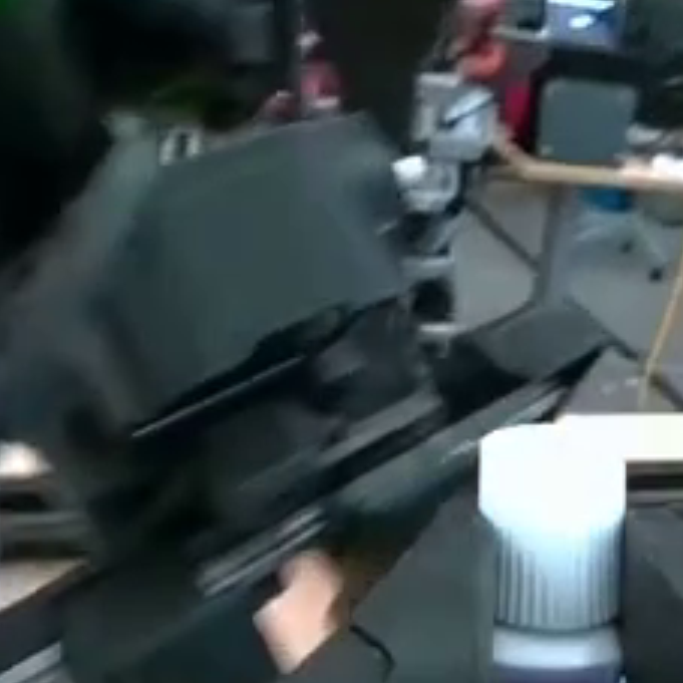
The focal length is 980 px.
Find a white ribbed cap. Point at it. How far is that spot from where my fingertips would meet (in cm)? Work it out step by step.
Where the fingertips would meet: pixel (543, 540), depth ≈ 10.9 cm
White ribbed cap: pixel (549, 479), depth ≈ 10.3 cm
Ahead = object depth - fingertip depth = 10.3 - 10.9 = -0.6 cm
Right of the fingertips ≈ 0.0 cm
Down from the fingertips ≈ -0.7 cm
Total distance = √(ahead² + right² + down²) = √((-0.6)² + 0.0² + (-0.7)²) = 0.9 cm
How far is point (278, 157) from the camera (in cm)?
15.8
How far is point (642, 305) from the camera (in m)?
3.774
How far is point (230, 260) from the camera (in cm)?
15.2
